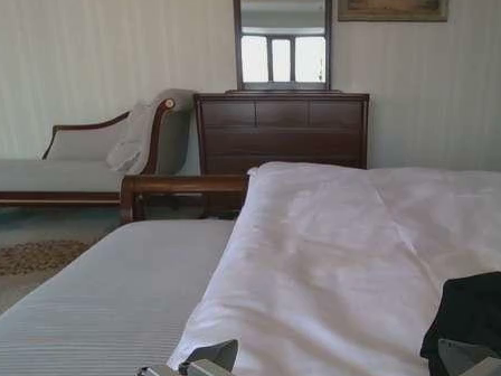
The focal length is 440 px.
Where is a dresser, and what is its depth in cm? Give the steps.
Location: (249, 130)
Endpoints: (198, 134), (366, 126)
Size in pixels = √((366 - 198)² + (134 - 126)²) = 168 px
Actual size ≈ 110.0 cm
Distance = focal length × actual size / size in pixels = 440 × 110.0 / 168 = 288.1 cm
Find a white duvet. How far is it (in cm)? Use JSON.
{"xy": [339, 259], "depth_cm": 67.3}
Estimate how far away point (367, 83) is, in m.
3.273
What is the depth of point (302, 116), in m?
2.876
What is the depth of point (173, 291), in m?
0.971
